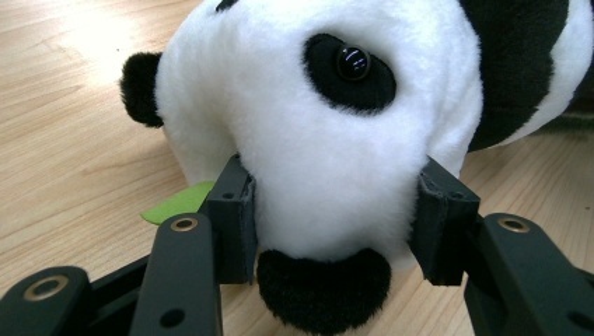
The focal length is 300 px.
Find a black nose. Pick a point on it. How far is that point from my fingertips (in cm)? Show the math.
Where the fingertips would meet: at (324, 185), depth ~ 11.2 cm
Black nose: at (322, 287), depth ~ 8.9 cm
Forward = object depth - fingertip depth = 8.9 - 11.2 = -2.3 cm
Right of the fingertips ~ -0.3 cm
Down from the fingertips ~ 2.9 cm
Total distance = sqrt(forward**2 + right**2 + down**2) = sqrt((-2.3)**2 + (-0.3)**2 + 2.9**2) = 3.7 cm
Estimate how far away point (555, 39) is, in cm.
11.1
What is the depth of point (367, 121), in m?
0.085
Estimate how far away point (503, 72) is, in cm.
11.3
